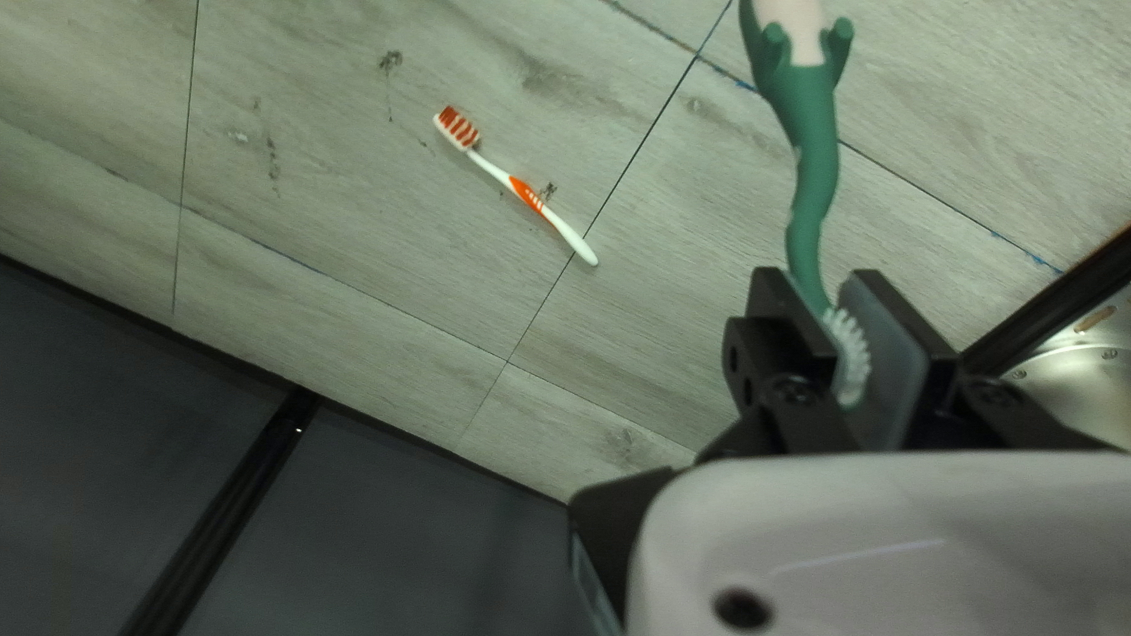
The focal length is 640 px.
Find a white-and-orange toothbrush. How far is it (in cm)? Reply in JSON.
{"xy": [453, 124], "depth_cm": 43.5}
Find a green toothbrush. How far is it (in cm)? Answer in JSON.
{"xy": [795, 49], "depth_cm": 13.7}
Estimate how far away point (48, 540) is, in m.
0.558
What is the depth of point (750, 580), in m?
0.069
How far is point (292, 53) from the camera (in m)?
0.435
